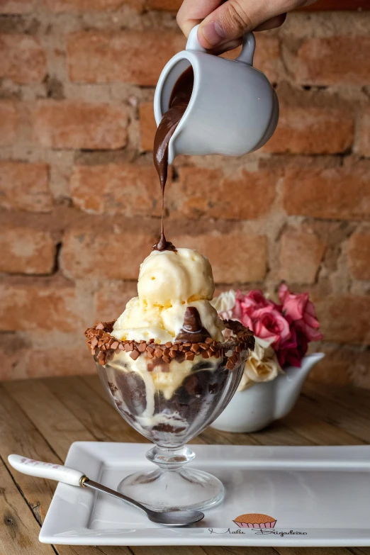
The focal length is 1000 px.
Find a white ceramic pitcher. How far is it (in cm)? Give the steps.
Position in the image: (219, 102)
Opposite edges: (172, 58), (263, 143)
Span in pixels = sqrt((263 - 172)^2 + (143 - 58)^2) = 125 px
Actual span ≈ 9.4 cm
Depth = focal length * actual span / span in pixels = 1000 * 9.4 / 125 = 75.2 cm
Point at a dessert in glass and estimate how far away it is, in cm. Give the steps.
Position in the image: (170, 373)
Opposite edges: (170, 509), (172, 247)
Span in pixels = sqrt((172 - 170)^2 + (509 - 247)^2) = 262 px
Actual span ≈ 18.8 cm
Depth = focal length * actual span / span in pixels = 1000 * 18.8 / 262 = 71.8 cm
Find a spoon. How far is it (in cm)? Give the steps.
Position in the image: (90, 483)
Opposite edges: (8, 458), (196, 522)
Span in pixels = sqrt((196 - 8)^2 + (522 - 458)^2) = 199 px
Actual span ≈ 14.5 cm
Depth = focal length * actual span / span in pixels = 1000 * 14.5 / 199 = 72.9 cm
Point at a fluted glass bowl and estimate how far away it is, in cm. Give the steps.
Position in the image: (173, 416)
Opposite edges: (169, 508), (184, 346)
Span in pixels = sqrt((184 - 169)^2 + (508 - 346)^2) = 163 px
Actual span ≈ 11.6 cm
Depth = focal length * actual span / span in pixels = 1000 * 11.6 / 163 = 71.2 cm
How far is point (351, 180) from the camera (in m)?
1.084
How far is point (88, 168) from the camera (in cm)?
109.6
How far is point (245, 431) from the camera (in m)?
0.881
